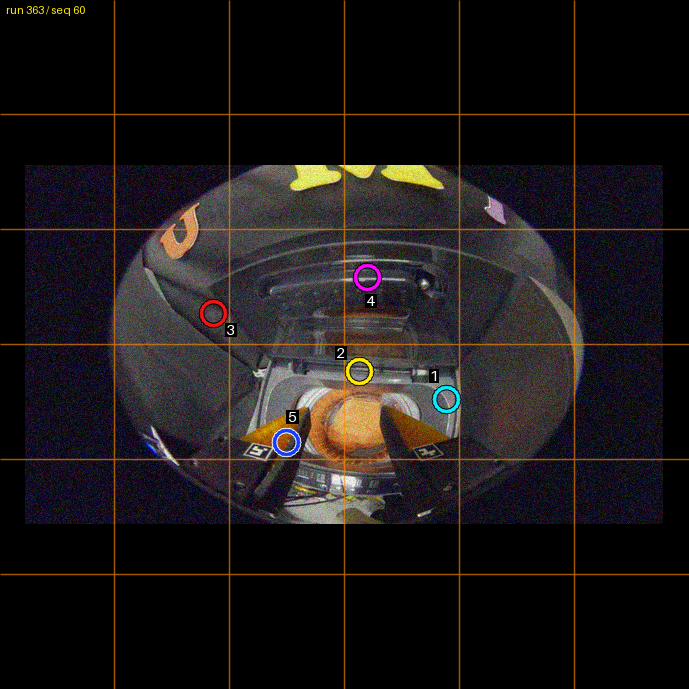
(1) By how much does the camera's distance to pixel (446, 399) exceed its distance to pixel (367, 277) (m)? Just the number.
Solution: 0.082
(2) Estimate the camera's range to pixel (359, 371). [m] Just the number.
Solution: 0.252
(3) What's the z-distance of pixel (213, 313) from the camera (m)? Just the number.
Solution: 0.565
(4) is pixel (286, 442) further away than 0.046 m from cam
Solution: yes
